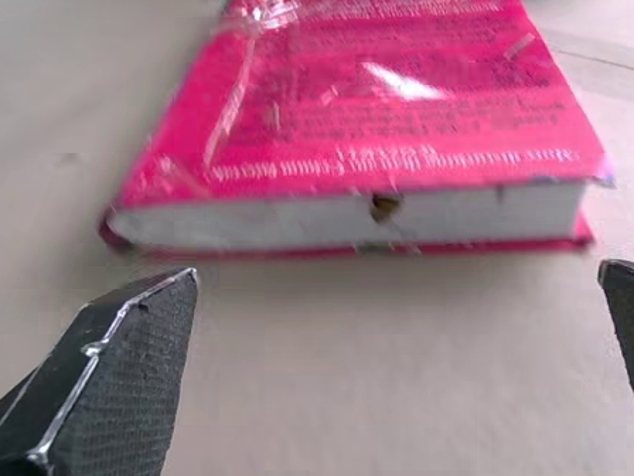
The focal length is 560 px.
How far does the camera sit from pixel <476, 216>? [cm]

15.9 centimeters

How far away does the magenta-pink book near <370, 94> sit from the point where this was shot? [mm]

192 millimeters

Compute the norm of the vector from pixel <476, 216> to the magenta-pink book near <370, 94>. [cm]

6.2 centimeters

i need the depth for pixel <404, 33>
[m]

0.228 meters

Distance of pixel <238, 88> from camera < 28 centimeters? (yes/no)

yes

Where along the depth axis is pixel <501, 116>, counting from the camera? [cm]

17.1 centimeters

